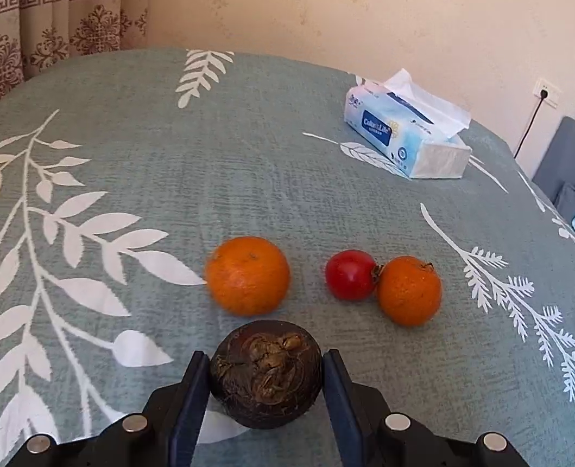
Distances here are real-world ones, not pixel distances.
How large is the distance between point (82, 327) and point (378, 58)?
1130 millimetres

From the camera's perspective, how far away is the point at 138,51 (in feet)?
1.300

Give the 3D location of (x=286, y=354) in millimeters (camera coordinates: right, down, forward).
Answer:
(0, 40, 106)

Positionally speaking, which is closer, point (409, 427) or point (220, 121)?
point (409, 427)

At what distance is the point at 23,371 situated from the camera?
0.106 metres

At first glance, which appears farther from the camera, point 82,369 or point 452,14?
point 452,14

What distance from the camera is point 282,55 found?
3.151 feet

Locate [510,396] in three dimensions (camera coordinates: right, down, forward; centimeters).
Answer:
(13.8, 9.3, 15.2)

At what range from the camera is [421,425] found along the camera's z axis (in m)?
0.071

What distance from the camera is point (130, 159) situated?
233 mm

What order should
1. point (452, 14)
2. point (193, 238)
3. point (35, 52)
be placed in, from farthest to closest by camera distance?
point (452, 14) > point (35, 52) > point (193, 238)

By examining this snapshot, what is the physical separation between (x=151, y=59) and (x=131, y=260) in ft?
1.149

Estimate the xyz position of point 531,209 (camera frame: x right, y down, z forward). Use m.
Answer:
(0.318, -0.042, 0.351)

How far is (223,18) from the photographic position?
85.8 cm

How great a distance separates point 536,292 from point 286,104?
0.322 metres

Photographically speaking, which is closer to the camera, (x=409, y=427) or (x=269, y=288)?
(x=409, y=427)

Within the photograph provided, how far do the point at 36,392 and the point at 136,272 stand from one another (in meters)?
0.082

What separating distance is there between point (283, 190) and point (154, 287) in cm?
12.0

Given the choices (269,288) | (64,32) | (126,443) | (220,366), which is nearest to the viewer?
(126,443)

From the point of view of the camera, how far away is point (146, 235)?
0.183 m

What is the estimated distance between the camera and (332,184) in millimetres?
259

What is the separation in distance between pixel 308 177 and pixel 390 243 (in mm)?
81

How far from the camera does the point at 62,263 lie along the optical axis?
0.155 metres
